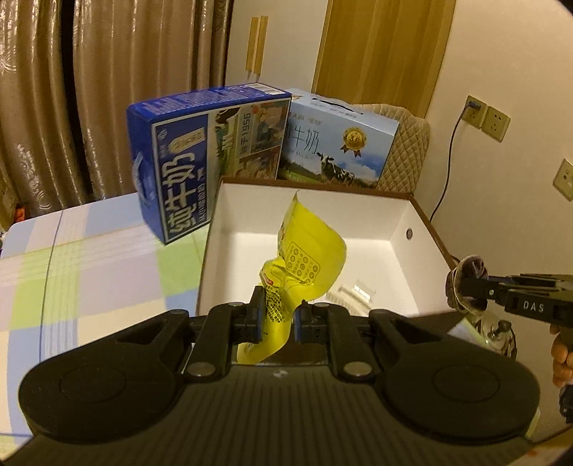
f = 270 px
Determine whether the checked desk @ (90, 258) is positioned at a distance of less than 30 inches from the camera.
Yes.
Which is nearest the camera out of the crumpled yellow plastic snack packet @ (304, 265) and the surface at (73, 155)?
I'd say the crumpled yellow plastic snack packet @ (304, 265).
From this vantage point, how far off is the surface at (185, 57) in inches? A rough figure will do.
I'd say 40 inches.
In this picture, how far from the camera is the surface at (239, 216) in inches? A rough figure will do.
I'd say 18 inches.
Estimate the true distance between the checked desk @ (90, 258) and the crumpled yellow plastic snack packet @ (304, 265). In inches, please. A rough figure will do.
~17 inches
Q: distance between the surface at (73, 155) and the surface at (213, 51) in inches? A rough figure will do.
About 35 inches, straight-line.
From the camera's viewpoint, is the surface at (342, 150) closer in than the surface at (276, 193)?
No.
